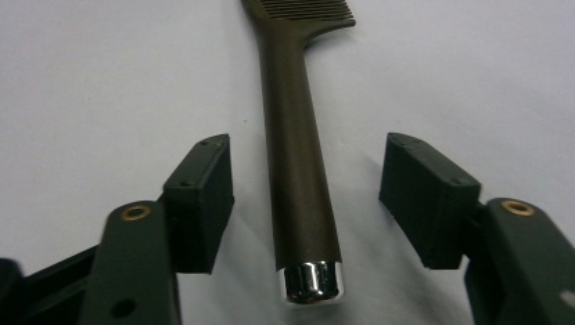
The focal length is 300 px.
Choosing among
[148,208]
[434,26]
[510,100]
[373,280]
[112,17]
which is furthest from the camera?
[112,17]

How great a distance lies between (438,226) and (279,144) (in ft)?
0.164

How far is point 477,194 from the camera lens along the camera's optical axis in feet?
0.205

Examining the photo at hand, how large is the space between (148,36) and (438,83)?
14.0cm

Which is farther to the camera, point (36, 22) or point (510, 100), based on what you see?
point (36, 22)

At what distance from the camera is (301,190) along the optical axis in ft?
0.267

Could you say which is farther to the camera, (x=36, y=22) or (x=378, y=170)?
(x=36, y=22)

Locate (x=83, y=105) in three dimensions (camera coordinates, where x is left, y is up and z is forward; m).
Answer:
(0.093, 0.026, 0.136)

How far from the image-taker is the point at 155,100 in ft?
0.439

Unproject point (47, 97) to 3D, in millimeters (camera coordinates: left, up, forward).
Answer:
(113, 31, 141)

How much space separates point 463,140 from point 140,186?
123 mm

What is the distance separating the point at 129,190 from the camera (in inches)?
4.51

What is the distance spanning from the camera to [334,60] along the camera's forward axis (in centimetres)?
13.5

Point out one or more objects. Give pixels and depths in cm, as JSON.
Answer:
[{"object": "handle", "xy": [298, 177], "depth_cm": 8.3}]

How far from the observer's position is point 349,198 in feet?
0.344

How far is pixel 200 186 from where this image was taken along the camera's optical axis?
0.218 feet

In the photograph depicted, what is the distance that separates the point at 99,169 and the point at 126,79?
1.85 inches

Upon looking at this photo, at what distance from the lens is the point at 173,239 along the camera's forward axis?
6.9cm
